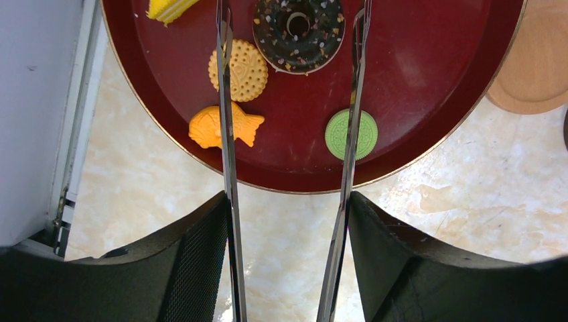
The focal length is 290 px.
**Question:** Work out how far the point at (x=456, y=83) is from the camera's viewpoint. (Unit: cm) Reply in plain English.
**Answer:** Close to 23.3 centimeters.

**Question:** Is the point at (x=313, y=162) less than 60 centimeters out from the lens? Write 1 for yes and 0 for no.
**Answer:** 1

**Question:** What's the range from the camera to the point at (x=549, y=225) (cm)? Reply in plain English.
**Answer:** Roughly 26.9 centimeters.

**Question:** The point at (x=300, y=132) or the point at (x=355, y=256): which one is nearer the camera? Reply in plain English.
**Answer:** The point at (x=355, y=256) is nearer.

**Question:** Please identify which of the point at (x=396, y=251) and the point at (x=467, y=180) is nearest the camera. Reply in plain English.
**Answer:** That's the point at (x=396, y=251).

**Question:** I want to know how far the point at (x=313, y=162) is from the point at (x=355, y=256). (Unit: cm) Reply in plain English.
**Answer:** I'd say 13.7 centimeters.

